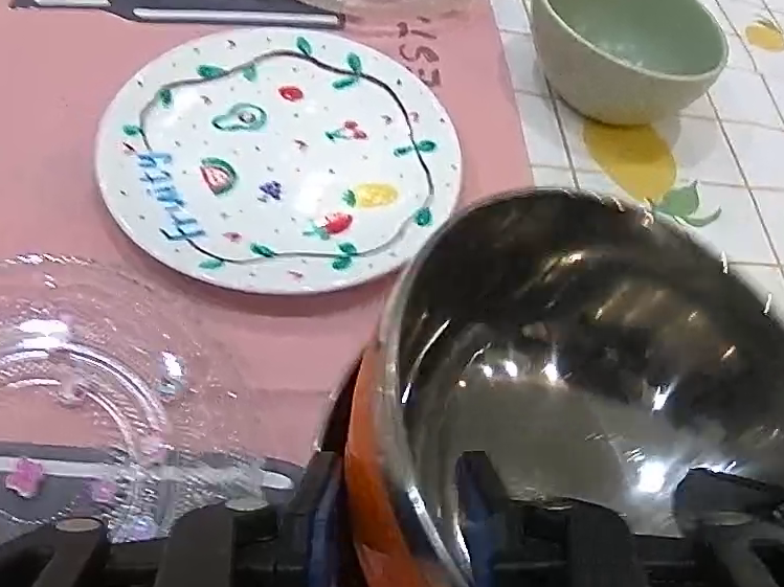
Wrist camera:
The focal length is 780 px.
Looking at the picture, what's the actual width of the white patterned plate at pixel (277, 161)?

Measured across, the white patterned plate at pixel (277, 161) comes to 15.0 cm.

